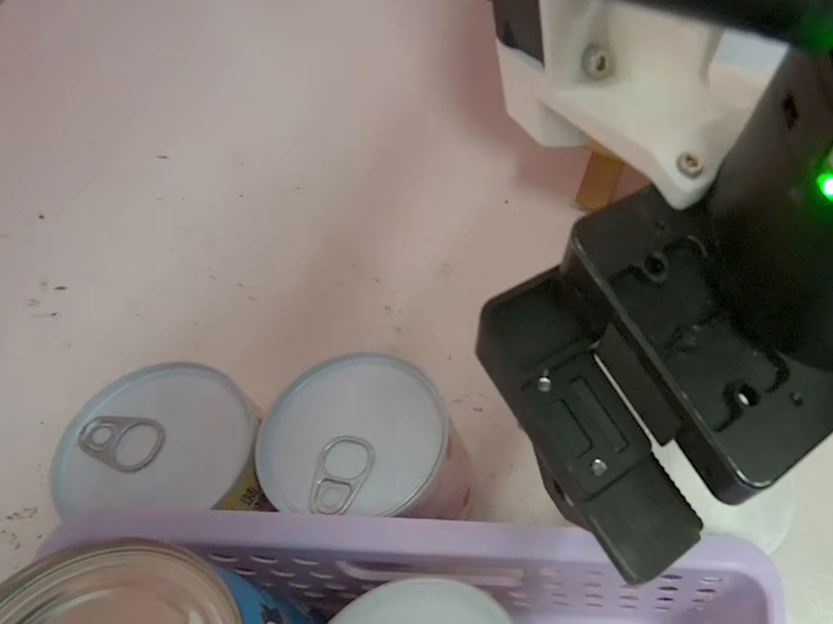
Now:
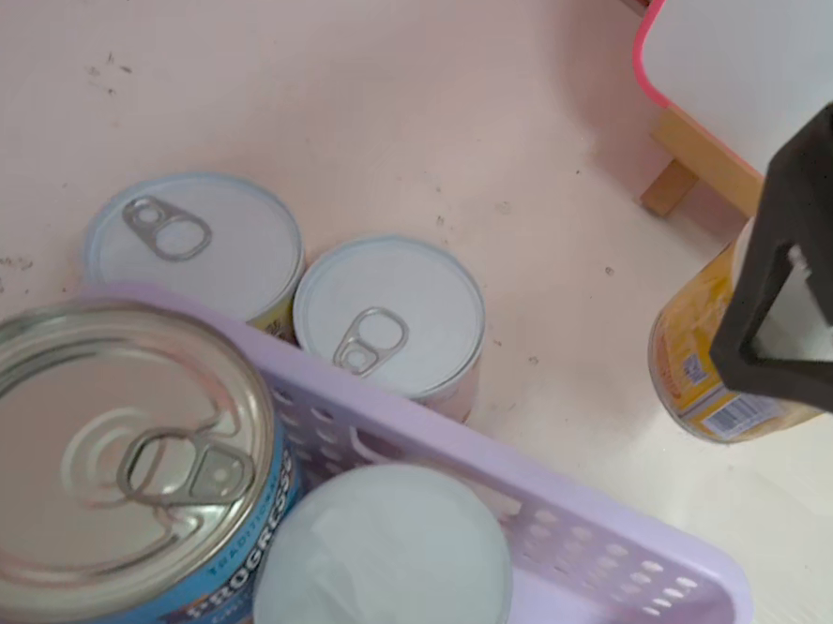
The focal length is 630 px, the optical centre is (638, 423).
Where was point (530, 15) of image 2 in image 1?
[409, 62]
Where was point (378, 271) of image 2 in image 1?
[324, 396]
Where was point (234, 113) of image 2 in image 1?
[167, 287]
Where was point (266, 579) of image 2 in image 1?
out of view
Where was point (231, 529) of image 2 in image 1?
out of view
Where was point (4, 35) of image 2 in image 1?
out of view
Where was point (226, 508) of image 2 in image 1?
out of view
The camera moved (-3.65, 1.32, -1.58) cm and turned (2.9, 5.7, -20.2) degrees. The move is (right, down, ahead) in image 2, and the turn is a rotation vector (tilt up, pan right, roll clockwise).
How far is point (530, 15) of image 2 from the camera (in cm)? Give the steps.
Same point in image 1: (409, 62)
Lens distortion: small, but non-square pixels can throw off triangulation
Estimated depth ≈ 45.2 cm
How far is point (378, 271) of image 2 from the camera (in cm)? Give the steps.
Same point in image 1: (324, 396)
Lens distortion: small, but non-square pixels can throw off triangulation
Estimated depth ≈ 26.7 cm
